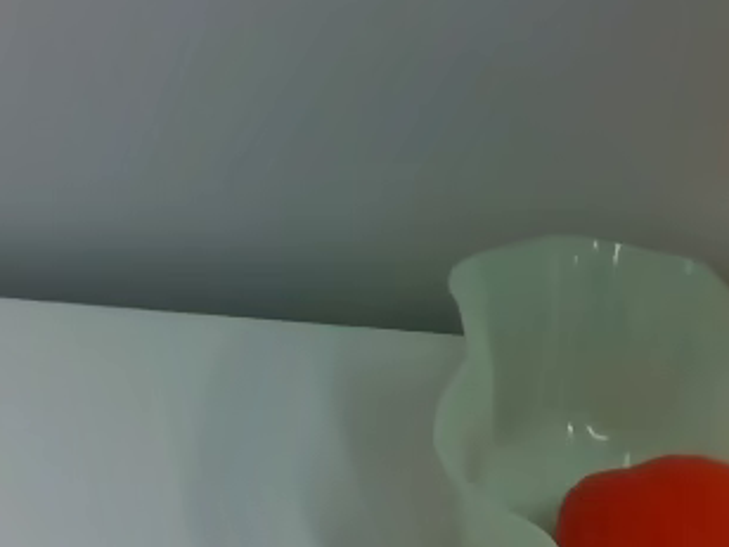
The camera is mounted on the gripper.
1. What distance is the bowl near x=524, y=320 from the camera at?
A. 628 mm B. 434 mm
B
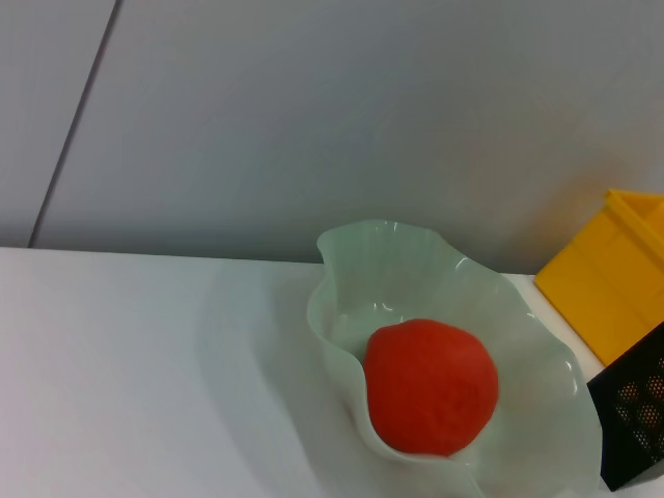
2. What distance is the orange near x=431, y=387 from the camera at?
A. 354 mm B. 515 mm
A
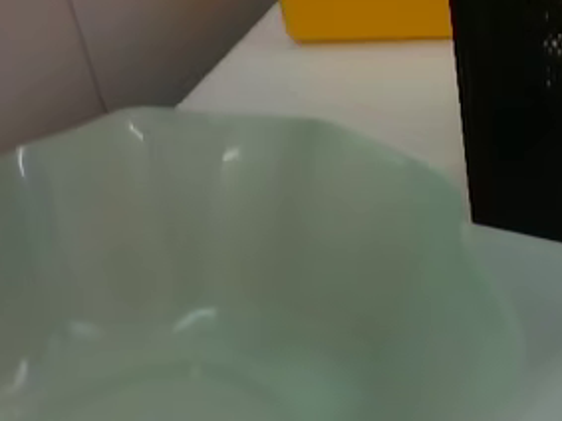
3. What distance is point x=118, y=298 from the camera at?
A. 783 mm B. 1123 mm C. 546 mm D. 381 mm
D
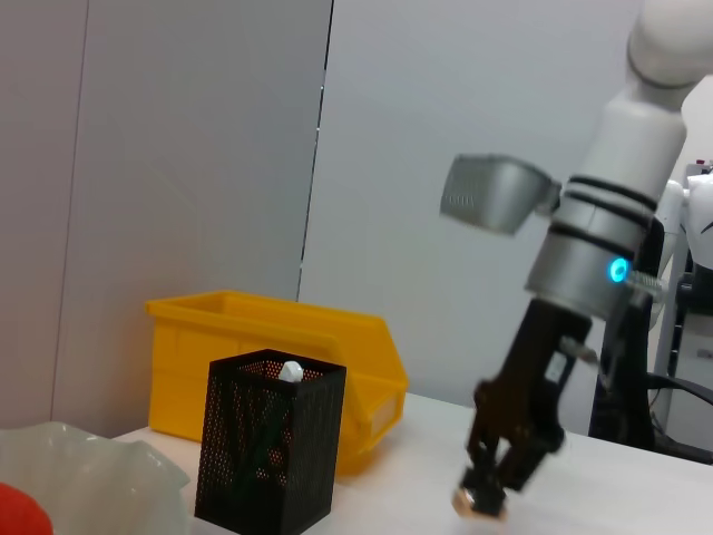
4. What distance is the small pale eraser near x=467, y=505 from the camera at?
A. 442 mm B. 763 mm C. 1317 mm D. 2274 mm
A
